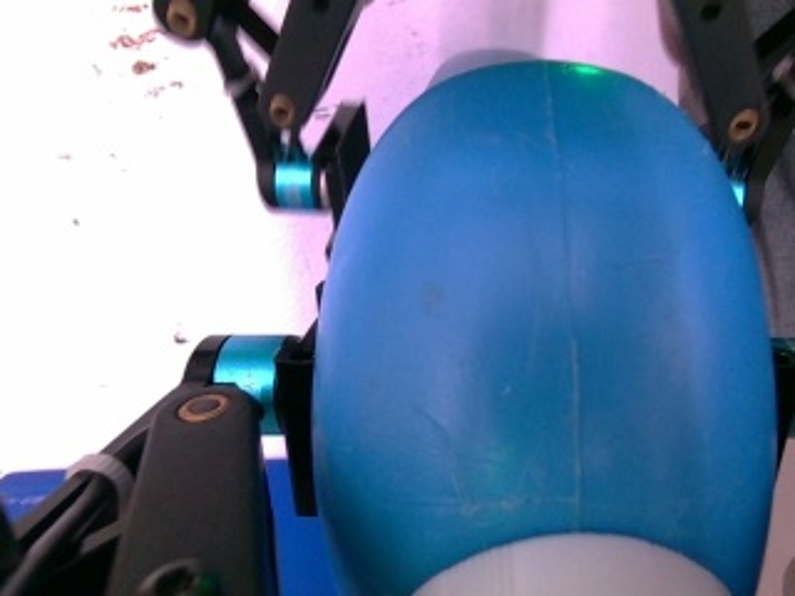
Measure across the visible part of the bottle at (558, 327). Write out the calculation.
True span ≈ 6.1 cm
Endpoints: (319, 327), (766, 327)
Span in the image = 766 - 319 = 447 px
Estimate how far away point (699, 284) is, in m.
0.069
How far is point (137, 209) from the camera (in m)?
0.266
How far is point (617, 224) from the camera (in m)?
0.070
